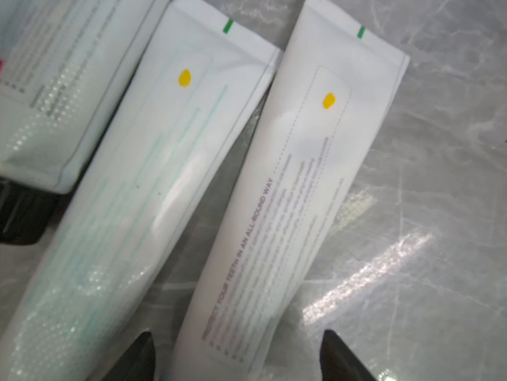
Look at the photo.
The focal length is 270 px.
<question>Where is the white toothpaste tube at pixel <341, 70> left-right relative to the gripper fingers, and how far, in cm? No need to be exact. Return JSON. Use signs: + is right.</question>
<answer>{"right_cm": 4}</answer>
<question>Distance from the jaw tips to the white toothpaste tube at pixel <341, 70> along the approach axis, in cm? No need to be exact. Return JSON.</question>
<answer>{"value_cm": 5}</answer>
